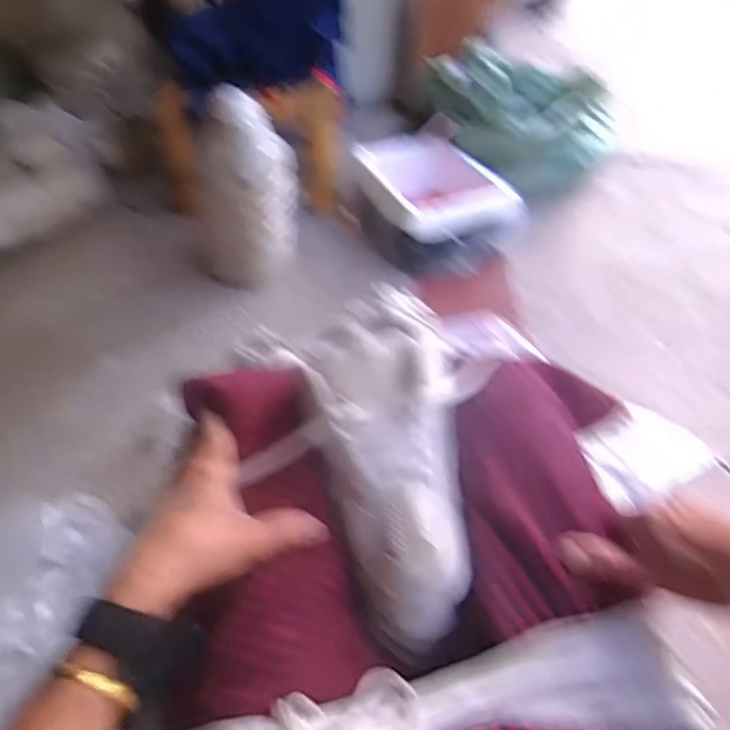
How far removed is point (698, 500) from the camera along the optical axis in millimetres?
1010

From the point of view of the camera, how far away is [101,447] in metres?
0.95

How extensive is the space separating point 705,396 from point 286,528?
42.81 inches

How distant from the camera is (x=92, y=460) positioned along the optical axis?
932mm

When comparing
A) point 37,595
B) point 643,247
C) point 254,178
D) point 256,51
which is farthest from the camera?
point 643,247

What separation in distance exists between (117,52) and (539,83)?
3.742 feet

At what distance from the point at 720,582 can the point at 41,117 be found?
1.65 m

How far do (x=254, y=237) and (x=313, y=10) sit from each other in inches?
23.88

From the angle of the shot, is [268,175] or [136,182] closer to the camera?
[268,175]

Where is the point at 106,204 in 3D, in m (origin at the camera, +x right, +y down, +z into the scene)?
(-0.761, -0.473, 1.526)

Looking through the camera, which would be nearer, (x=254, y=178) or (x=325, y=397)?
(x=325, y=397)

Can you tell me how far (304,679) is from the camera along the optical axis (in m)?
0.38

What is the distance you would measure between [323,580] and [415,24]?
1.83 meters

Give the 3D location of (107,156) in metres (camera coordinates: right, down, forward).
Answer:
(-0.732, -0.592, 1.469)

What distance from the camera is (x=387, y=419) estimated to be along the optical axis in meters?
0.43

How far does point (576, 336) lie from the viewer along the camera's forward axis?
1.35 m

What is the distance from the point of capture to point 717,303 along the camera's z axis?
141.7 cm

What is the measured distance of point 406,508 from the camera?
1.379ft

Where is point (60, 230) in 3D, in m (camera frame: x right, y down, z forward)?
(-0.808, -0.358, 1.364)

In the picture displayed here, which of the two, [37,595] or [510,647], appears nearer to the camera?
[510,647]

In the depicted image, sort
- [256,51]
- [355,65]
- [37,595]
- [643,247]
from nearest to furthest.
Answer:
[37,595], [256,51], [643,247], [355,65]

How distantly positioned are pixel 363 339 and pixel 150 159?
1.29 meters

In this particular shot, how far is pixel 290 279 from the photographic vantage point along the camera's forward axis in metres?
1.31
